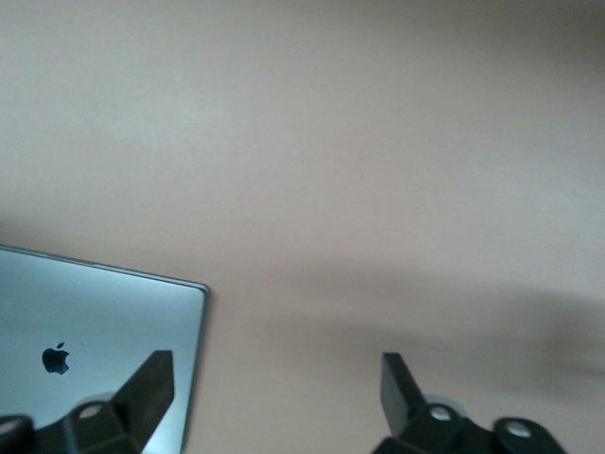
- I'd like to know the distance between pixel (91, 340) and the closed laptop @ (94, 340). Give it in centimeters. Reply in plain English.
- As the crow flies, pixel (91, 340) to the closed laptop @ (94, 340) is 0.3 centimeters.
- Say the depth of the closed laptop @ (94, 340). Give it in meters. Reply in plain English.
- Looking through the camera, the closed laptop @ (94, 340) is about 0.398 meters away.
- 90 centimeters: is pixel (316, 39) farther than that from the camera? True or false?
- False.
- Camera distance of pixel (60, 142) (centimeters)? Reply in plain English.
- The distance from the camera to pixel (60, 142) is 38.6 centimeters.
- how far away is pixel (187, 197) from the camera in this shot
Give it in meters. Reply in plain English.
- Looking through the camera, pixel (187, 197) is about 0.391 meters away.
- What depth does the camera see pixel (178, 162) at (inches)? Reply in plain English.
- From where the picture was taken, pixel (178, 162) is about 15.3 inches away.
